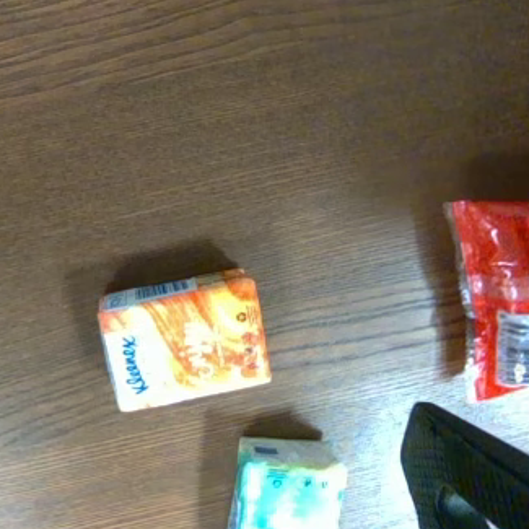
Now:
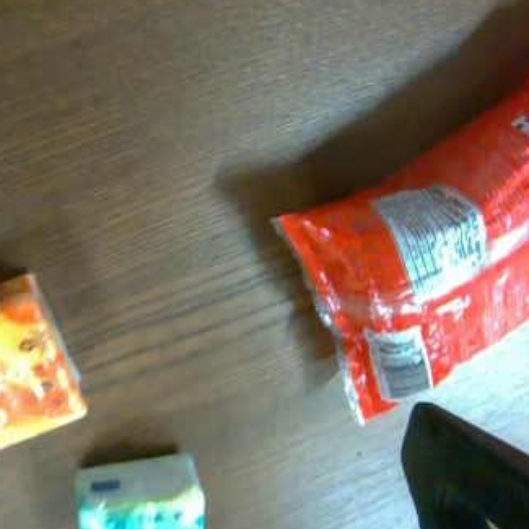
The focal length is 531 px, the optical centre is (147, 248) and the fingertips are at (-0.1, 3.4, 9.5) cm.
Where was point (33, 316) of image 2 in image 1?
[250, 296]
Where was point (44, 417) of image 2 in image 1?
[241, 376]
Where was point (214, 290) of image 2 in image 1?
[373, 307]
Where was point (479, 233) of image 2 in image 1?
out of view
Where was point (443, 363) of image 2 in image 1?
out of view
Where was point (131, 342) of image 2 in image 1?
[302, 338]
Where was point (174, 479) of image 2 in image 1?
[323, 456]
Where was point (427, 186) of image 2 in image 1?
out of view
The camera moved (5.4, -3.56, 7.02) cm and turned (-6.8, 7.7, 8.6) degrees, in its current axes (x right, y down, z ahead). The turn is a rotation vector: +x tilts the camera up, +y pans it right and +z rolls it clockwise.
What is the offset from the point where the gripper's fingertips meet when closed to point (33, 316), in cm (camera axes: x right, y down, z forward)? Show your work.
In image 1: (250, 296)
Lens distortion: small
Without the rotation = (250, 296) rotated by (6.8, -7.7, -8.6) degrees = (179, 222)
Parallax in x = 179 − 33 = 146 px
Pixels from centre = 179 − 147 = 32 px
Depth = (focal length × move right − pixels from centre × move ahead) ÷ parallax = (531 × 5.4 − 32 × 7.02) ÷ 146 = (2867.4 − 224.64) ÷ 146 = 2642.76 ÷ 146 = 18.1 cm
Right of the camera = (x − centre x) × depth ÷ focal length = (33 − 147) × 18.1 ÷ 531 = -3.9 cm
Down from the camera = (y − centre y) × depth ÷ focal length = (316 − 248) × 18.1 ÷ 531 = 2.3 cm
Offset = (right, down, depth) − fingertips = (-3.9, 2.3, 18.1) − (-0.1, 3.4, 9.5) = (-3.8, -1.1, 8.6) cm
Between the fingers? no
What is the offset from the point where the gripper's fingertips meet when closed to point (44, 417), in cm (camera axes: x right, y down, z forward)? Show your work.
In image 1: (241, 376)
Lens distortion: small
Without the rotation = (241, 376) rotated by (6.8, -7.7, -8.6) degrees = (180, 300)
Parallax in x = 180 − 44 = 136 px
Pixels from centre = 180 − 147 = 33 px
Depth = (focal length × move right − pixels from centre × move ahead) ÷ parallax = (531 × 5.4 − 33 × 7.02) ÷ 136 = (2867.4 − 231.66) ÷ 136 = 2635.74 ÷ 136 = 19.4 cm
Right of the camera = (x − centre x) × depth ÷ focal length = (44 − 147) × 19.4 ÷ 531 = -3.8 cm
Down from the camera = (y − centre y) × depth ÷ focal length = (417 − 248) × 19.4 ÷ 531 = 6.2 cm
Offset = (right, down, depth) − fingertips = (-3.8, 6.2, 19.4) − (-0.1, 3.4, 9.5) = (-3.7, 2.8, 9.9) cm
Between the fingers? no
